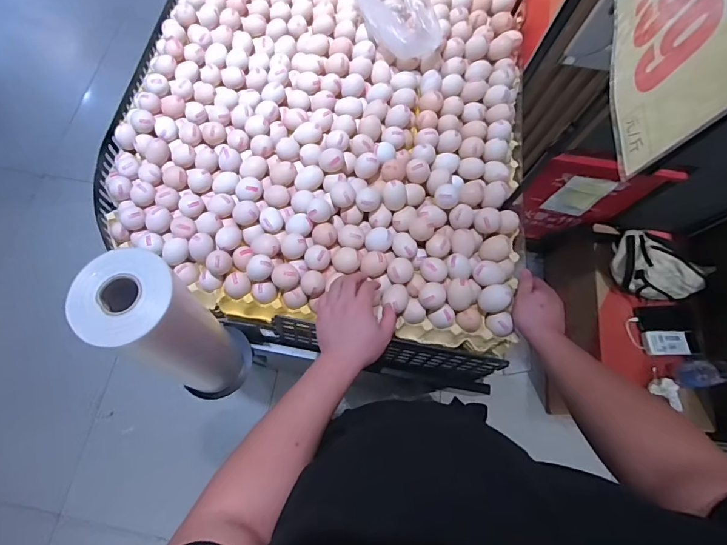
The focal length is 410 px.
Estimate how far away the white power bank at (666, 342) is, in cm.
125.3
